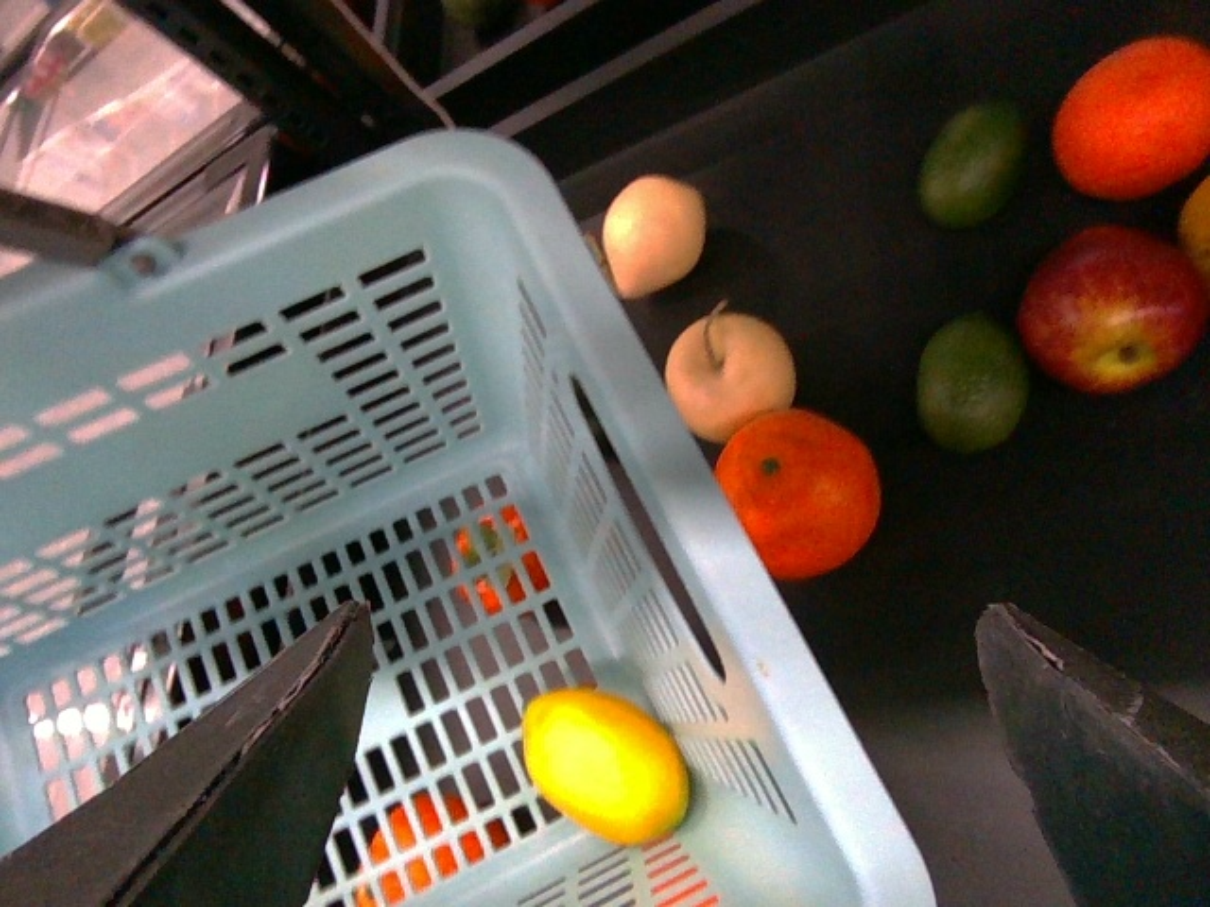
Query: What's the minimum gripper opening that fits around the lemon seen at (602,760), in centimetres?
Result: About 5.7 cm, judging by the image.
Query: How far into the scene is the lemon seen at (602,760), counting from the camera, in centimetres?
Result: It's roughly 32.5 cm from the lens.
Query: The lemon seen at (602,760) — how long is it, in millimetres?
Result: I'd guess 87 mm.
